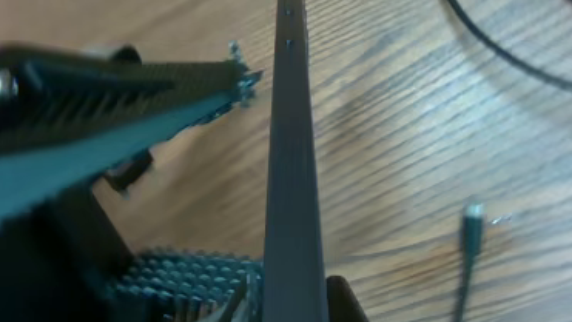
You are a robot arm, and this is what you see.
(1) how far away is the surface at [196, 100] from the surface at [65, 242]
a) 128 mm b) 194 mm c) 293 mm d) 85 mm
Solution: d) 85 mm
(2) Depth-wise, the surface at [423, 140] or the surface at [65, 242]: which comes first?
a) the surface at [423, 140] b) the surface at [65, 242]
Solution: b) the surface at [65, 242]
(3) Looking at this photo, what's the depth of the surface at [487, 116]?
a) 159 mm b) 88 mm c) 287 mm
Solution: c) 287 mm
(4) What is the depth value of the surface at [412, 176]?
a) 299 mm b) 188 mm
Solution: a) 299 mm
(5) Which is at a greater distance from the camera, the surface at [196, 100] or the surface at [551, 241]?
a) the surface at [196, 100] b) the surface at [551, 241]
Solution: b) the surface at [551, 241]
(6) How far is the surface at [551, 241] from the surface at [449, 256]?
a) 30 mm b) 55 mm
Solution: b) 55 mm
